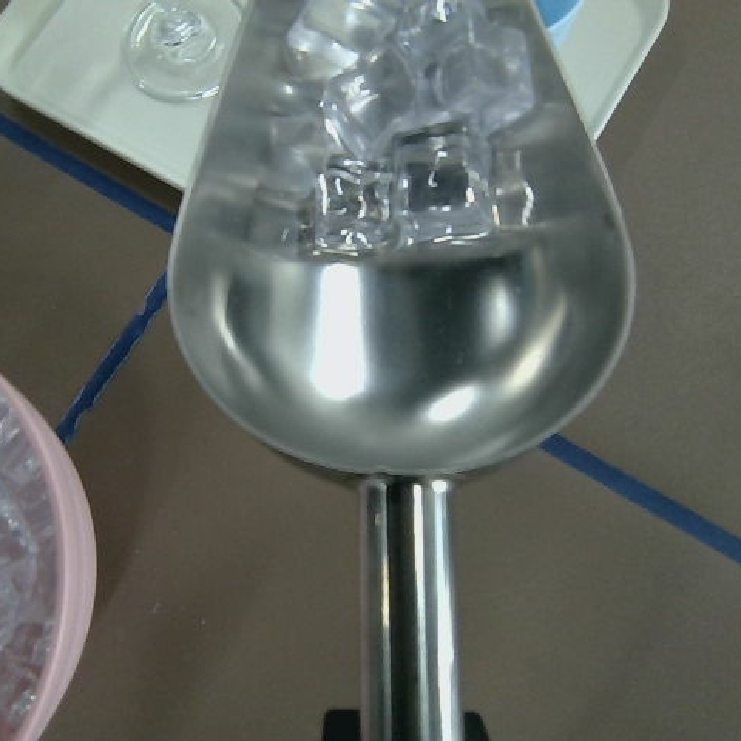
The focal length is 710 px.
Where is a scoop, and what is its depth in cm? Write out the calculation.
Pixel: (400, 369)
Opposite edges: (193, 370), (609, 370)
Apparent size = 609 − 193 = 416 px
Actual size ≈ 8.5 cm
Depth = focal length × actual size / apparent size = 710 × 8.5 / 416 = 14.5 cm
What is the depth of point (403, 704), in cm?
10.7
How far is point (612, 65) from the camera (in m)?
0.360
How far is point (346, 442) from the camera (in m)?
0.131
